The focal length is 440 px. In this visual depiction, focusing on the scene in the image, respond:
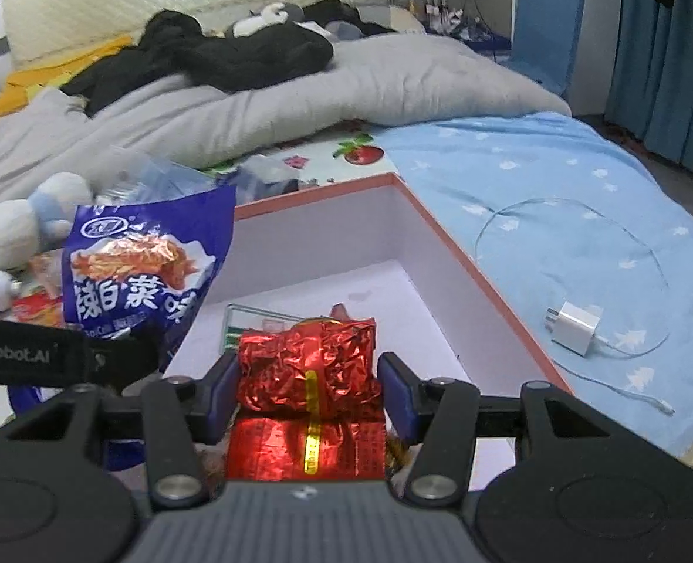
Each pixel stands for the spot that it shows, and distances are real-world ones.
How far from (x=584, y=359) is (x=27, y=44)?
2.30 metres

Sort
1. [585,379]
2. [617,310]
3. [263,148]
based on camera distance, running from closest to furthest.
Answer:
[585,379]
[617,310]
[263,148]

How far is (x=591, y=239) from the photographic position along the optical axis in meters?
0.52

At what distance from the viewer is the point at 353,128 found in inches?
31.69

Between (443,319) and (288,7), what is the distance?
4.693 feet

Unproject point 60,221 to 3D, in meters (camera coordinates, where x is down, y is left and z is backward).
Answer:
(-0.088, 0.433, -0.557)

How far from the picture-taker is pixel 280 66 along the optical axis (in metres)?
0.82

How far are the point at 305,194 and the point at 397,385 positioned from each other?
1.155ft

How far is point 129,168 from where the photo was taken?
24.53 inches

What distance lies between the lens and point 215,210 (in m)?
0.23

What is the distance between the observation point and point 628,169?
0.67 meters

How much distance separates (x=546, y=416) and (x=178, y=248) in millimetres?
194

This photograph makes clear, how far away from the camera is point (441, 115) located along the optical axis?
2.577 feet

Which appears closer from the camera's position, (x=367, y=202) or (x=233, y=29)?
(x=367, y=202)

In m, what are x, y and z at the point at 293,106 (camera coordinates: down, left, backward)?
(-0.316, 0.093, -0.738)

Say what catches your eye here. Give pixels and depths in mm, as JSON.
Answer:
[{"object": "pink box", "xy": [442, 247], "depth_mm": 378}]

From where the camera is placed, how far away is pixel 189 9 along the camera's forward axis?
1.56m

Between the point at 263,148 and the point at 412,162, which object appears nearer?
the point at 412,162
